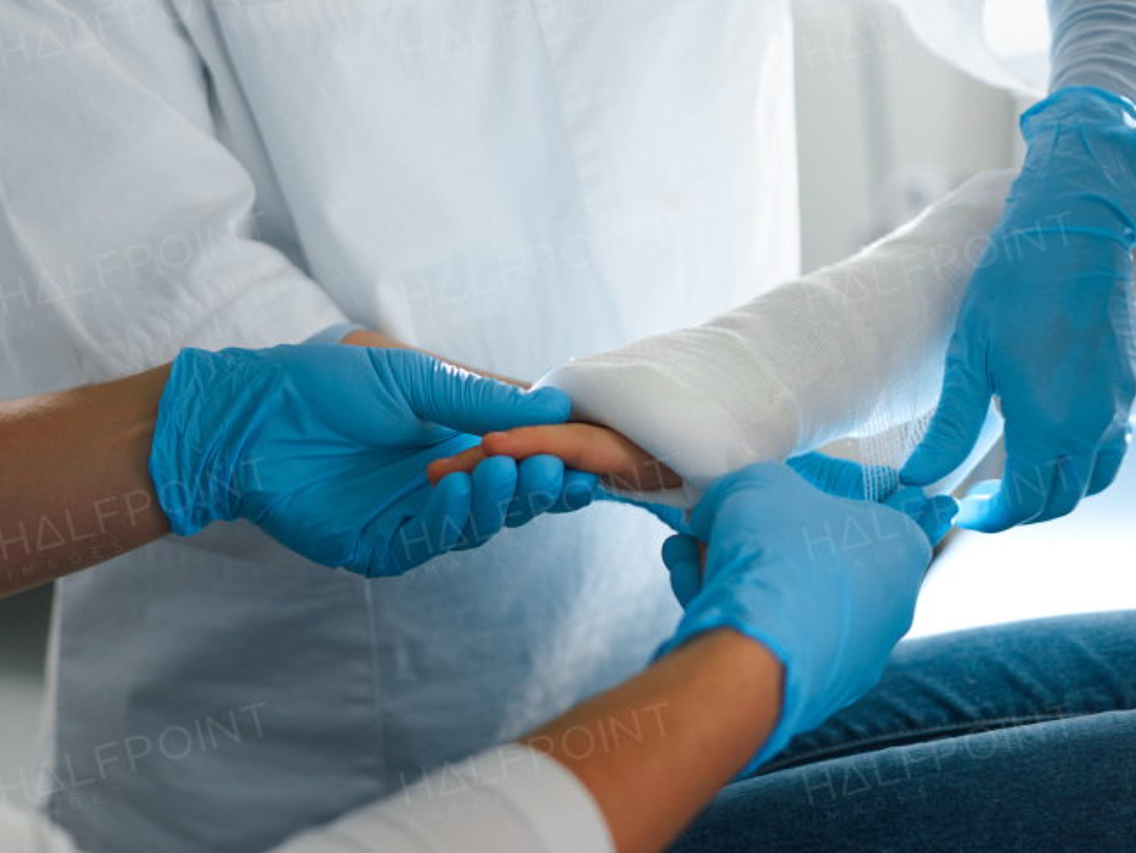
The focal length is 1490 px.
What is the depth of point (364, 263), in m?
0.65
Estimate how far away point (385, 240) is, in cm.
65.0
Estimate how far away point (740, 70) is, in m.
0.71
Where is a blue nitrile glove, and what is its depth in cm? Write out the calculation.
Position in the image: (350, 453)
Edge pixels: (158, 436), (596, 479)
Size in pixels = sqrt((596 - 158)^2 + (479 - 436)^2) = 440 px
Actual size: about 17.6 cm
Distance from the camera = focal length * actual size / size in pixels = 1490 * 17.6 / 440 = 59.6 cm
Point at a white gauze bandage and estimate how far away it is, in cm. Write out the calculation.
Position in the image: (801, 359)
Edge pixels: (626, 436), (1007, 193)
Size in pixels = sqrt((1007 - 626)^2 + (436 - 193)^2) = 452 px
Actual size: about 18.9 cm
Distance from the camera = focal length * actual size / size in pixels = 1490 * 18.9 / 452 = 62.3 cm
